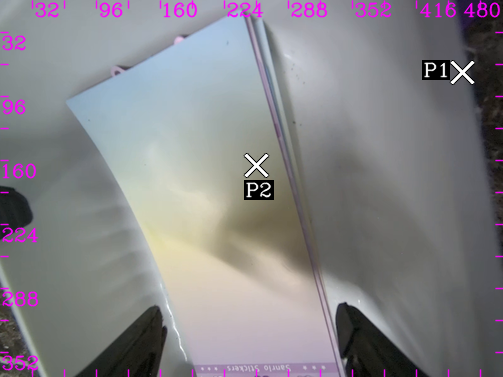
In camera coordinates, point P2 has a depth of 11.6 cm.
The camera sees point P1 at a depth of 12.4 cm.
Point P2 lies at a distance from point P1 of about 12.9 cm.
